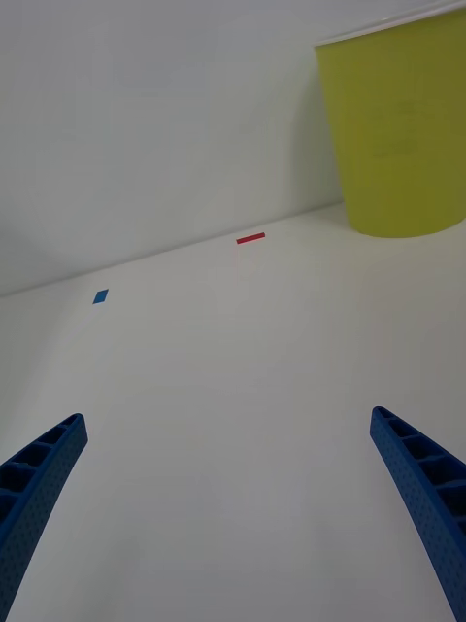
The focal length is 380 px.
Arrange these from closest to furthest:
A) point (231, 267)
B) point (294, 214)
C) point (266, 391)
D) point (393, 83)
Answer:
point (266, 391) < point (393, 83) < point (231, 267) < point (294, 214)

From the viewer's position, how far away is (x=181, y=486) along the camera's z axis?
27.2 cm

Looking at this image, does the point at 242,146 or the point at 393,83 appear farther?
the point at 242,146

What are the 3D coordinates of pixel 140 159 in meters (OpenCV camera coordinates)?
(-0.136, -0.227, 0.564)

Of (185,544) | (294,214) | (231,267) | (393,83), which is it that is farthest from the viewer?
(294,214)

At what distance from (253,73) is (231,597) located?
0.57m

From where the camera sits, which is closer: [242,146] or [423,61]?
[423,61]

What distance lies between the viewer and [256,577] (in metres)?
0.21

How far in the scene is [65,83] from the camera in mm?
499

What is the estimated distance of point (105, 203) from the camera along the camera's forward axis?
0.60 m

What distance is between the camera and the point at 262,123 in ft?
1.80

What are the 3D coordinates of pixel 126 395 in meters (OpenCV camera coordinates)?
(-0.104, 0.081, 0.378)

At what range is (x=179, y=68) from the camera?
1.644 feet

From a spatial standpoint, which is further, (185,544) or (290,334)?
(290,334)

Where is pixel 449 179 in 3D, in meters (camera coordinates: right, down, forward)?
(0.252, -0.155, 0.437)

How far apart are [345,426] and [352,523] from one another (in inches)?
2.85

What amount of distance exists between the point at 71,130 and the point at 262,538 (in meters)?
0.55

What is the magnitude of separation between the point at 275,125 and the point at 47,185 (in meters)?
0.35

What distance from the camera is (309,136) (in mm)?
563

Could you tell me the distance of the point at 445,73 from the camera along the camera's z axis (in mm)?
367

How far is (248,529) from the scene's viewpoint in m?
0.23

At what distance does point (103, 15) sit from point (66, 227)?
29.7 cm

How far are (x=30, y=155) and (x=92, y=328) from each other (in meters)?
0.27
